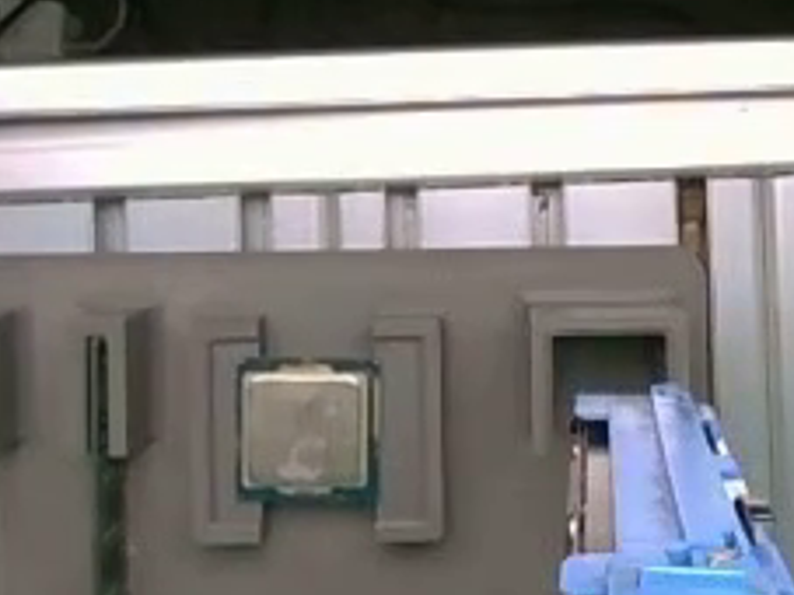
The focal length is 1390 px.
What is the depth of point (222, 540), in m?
0.36
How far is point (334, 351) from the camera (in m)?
0.36
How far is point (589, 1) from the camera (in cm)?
121.5
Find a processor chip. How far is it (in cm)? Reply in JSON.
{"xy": [302, 411], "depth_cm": 35.6}
